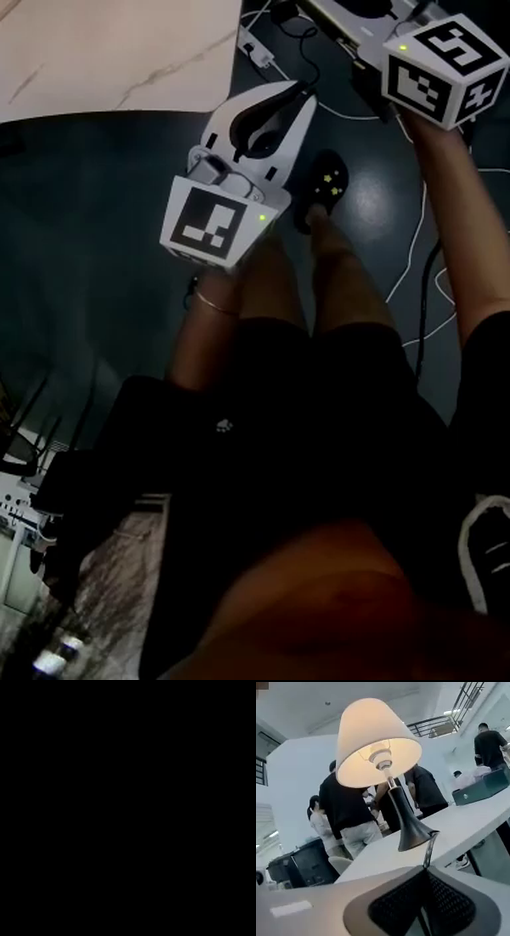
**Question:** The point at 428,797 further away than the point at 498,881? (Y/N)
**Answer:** Y.

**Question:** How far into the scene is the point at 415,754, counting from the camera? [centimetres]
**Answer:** Looks like 31.2 centimeters.

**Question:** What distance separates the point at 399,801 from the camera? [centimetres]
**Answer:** Estimated at 29.1 centimeters.

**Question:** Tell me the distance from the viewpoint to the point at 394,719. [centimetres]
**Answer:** Somewhere near 24.3 centimeters.

